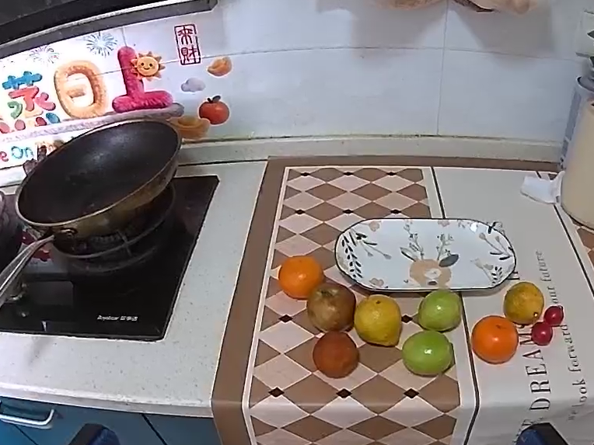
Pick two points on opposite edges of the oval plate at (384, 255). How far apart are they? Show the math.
Physical size ≈ 28.3 cm
Edges: (335, 253), (514, 253)
Size in the image = 514 - 335 = 179 px
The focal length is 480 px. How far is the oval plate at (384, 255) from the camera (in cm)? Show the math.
Depth = focal length · physical size / size in the image = 480 · 28.3 / 179 = 75.9 cm
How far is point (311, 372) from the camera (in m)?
0.608
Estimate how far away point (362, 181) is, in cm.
89.4
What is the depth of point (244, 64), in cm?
82.3
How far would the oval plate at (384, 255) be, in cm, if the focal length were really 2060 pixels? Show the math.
Depth = focal length · physical size / size in the image = 2060 · 28.3 / 179 = 325.7 cm
